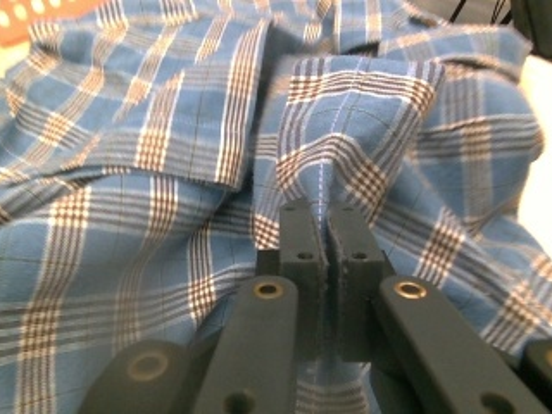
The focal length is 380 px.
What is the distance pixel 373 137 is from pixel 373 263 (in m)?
0.058

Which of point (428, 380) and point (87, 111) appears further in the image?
point (87, 111)

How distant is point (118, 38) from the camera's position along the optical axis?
0.245m

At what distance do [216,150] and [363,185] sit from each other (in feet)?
0.223

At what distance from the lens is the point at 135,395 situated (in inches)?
1.90

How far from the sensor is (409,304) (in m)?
0.063

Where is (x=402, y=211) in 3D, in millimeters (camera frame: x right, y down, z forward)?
(46, 2, 135)

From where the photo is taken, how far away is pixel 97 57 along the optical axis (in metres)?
0.240

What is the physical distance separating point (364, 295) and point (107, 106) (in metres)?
0.203

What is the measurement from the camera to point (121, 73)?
0.233m

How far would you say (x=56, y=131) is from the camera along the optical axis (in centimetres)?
22.2

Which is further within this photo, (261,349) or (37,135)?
(37,135)

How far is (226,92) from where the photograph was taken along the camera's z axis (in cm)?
17.0

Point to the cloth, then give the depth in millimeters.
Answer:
(349,163), 117 millimeters

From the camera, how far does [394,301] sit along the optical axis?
64 mm

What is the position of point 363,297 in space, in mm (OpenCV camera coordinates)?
(17, 18, 75)

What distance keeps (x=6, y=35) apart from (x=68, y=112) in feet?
0.516

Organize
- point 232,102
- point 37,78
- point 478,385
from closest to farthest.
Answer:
point 478,385 < point 232,102 < point 37,78
